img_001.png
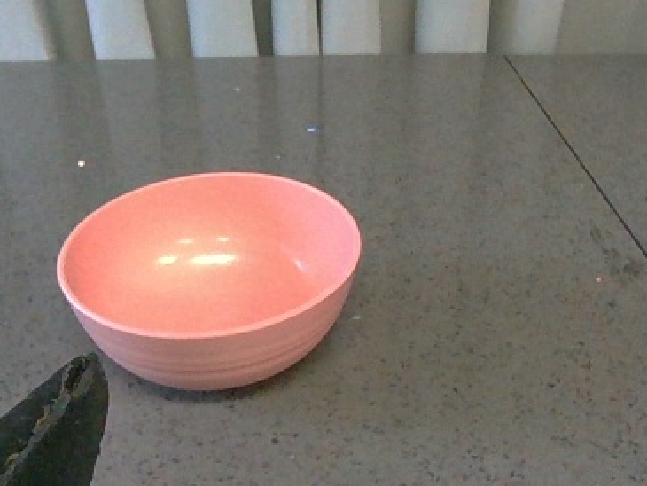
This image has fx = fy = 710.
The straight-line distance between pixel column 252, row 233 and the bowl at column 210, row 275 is 3.3 cm.
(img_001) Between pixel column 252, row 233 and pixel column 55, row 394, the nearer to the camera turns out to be pixel column 55, row 394.
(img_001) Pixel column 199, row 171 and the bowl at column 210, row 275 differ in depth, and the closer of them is the bowl at column 210, row 275.
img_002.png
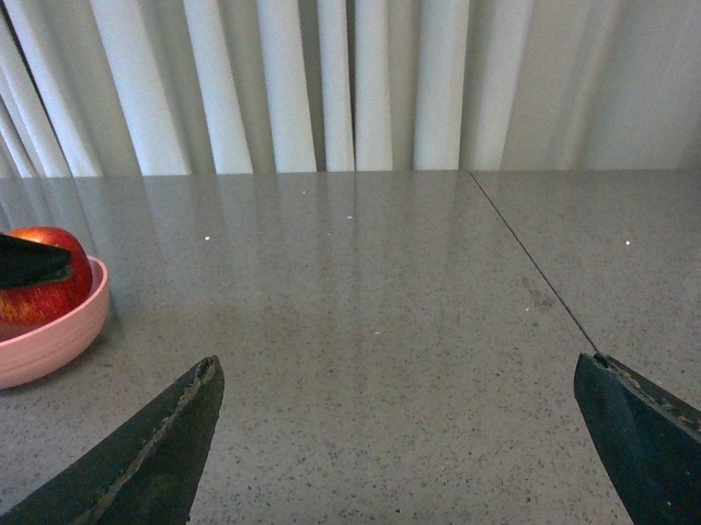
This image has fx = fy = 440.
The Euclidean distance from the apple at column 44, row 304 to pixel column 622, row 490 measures 35.8 cm.
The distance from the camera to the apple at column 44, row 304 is 31.3 cm.
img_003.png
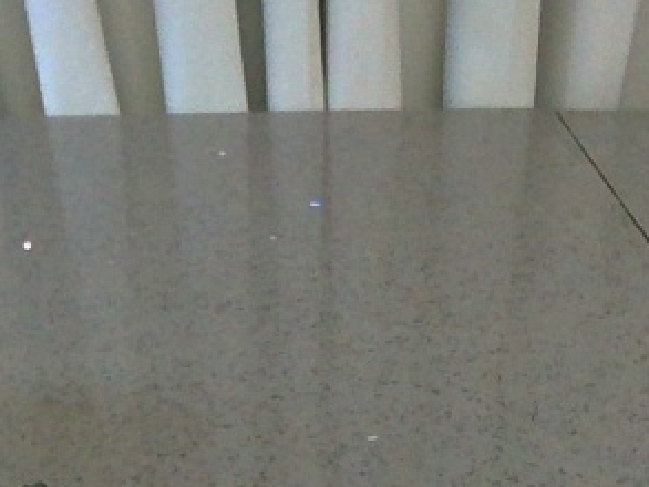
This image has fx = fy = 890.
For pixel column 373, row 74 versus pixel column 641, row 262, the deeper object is pixel column 373, row 74.
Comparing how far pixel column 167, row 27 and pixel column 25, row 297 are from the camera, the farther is pixel column 167, row 27.
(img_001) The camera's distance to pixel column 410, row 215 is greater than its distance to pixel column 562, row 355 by 11.1 cm.
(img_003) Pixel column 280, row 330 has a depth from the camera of 43.3 cm.
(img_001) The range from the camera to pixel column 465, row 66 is 68.3 cm.
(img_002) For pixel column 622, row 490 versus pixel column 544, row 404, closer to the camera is pixel column 622, row 490.
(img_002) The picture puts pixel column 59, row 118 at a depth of 69.1 cm.
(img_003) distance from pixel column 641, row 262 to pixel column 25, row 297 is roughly 33.7 cm
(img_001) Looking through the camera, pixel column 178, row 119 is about 58.6 cm away.
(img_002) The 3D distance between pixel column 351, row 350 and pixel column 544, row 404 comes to 14.4 cm.
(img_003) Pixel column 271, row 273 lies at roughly 48.8 cm from the camera.
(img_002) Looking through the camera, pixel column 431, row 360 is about 33.3 cm away.
